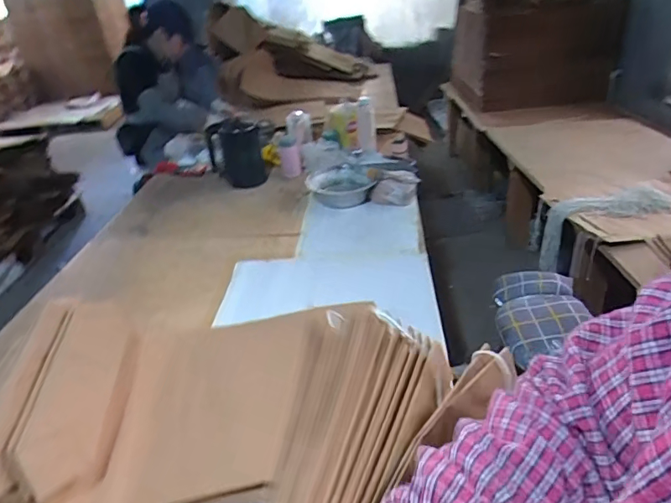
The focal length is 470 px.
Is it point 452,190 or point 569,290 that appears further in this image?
point 452,190

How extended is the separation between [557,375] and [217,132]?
1.61 meters

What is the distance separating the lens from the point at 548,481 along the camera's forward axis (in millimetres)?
277

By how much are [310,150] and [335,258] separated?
645 millimetres

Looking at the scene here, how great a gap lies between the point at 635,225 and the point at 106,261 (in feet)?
5.47

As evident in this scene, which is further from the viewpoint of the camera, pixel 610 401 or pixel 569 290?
pixel 569 290

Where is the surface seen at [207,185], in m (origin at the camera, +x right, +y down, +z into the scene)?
(-0.458, -0.236, 1.695)

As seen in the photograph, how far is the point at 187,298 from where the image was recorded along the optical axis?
46.06 inches

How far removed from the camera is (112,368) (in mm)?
807

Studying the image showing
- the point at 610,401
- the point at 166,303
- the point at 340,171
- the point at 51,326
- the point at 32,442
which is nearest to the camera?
the point at 610,401

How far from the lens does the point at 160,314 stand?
1134 millimetres

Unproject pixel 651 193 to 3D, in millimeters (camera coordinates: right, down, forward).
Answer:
(1104, -204, 1653)

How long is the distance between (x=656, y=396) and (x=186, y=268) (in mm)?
1244

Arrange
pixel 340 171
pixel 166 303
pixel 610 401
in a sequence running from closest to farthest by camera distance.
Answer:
pixel 610 401 → pixel 166 303 → pixel 340 171

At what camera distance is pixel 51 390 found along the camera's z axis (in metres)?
0.70

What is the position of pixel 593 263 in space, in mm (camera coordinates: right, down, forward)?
(836, 39, 1534)

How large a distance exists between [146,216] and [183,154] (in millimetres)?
621

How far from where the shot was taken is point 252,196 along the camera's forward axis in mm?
1559

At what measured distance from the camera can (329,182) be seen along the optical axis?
1.62 m

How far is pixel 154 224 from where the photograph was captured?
1.48 metres

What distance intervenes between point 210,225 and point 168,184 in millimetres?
414

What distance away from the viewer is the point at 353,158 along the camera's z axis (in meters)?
1.78

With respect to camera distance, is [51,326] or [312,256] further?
[312,256]
